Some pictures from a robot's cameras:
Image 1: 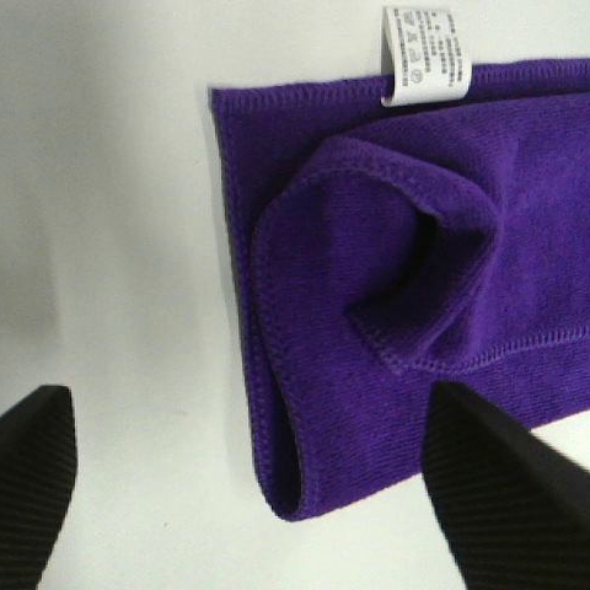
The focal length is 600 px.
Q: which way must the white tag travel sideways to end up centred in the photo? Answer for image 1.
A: Left.
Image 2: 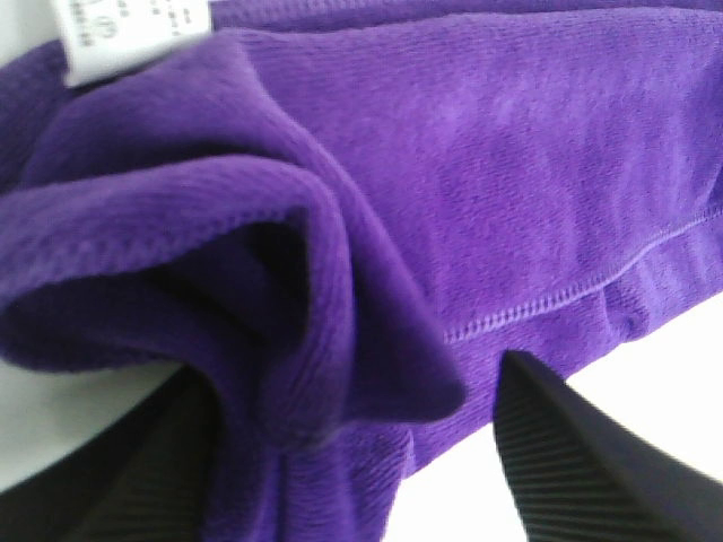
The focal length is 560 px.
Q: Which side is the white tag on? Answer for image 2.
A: Left.
